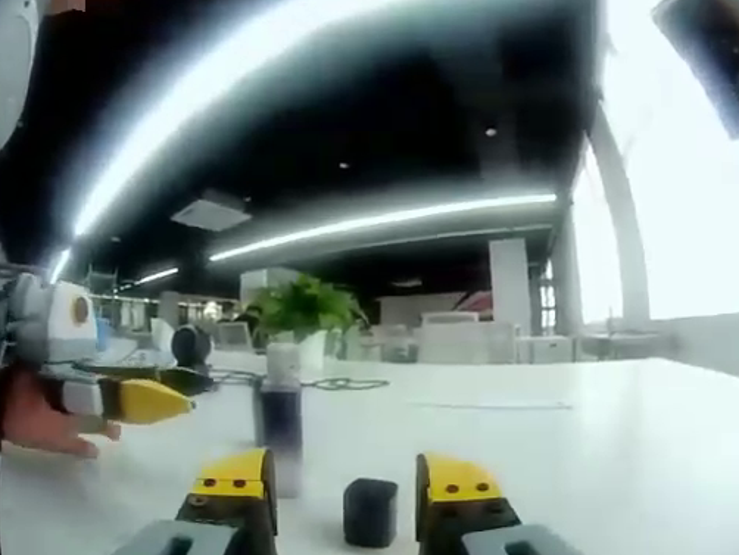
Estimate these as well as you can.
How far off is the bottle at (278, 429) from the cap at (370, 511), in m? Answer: 0.094
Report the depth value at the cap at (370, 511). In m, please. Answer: 0.136
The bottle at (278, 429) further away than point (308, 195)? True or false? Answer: false
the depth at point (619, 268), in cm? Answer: 213.0
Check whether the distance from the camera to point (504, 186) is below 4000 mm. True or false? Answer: true
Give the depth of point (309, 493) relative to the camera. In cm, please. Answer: 19.8
